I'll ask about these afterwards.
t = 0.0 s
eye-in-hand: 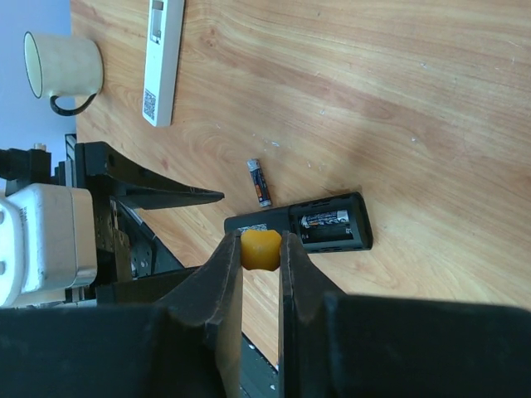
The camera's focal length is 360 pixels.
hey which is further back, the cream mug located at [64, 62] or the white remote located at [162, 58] cream mug
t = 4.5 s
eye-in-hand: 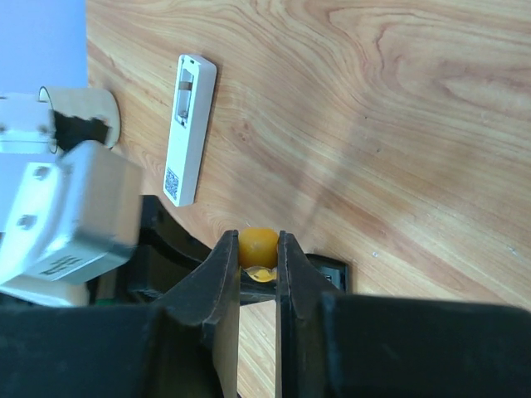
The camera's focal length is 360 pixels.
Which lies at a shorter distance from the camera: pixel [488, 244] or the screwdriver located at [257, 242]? screwdriver located at [257, 242]
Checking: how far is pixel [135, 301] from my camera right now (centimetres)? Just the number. 16.2
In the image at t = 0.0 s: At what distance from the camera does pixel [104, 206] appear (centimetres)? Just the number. 21.8
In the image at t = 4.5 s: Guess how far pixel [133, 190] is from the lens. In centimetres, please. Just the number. 13.0
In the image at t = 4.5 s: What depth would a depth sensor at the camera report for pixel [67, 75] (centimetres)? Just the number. 60.3
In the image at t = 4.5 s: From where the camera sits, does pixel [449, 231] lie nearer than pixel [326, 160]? Yes.
